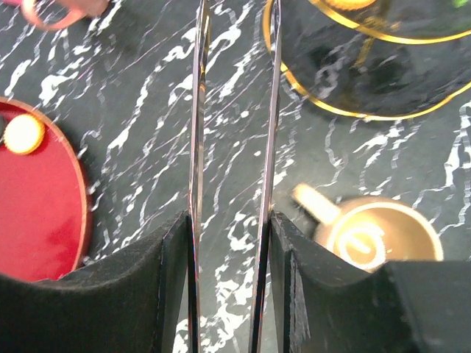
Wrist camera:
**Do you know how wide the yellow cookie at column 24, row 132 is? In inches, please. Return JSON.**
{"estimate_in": 2.0}

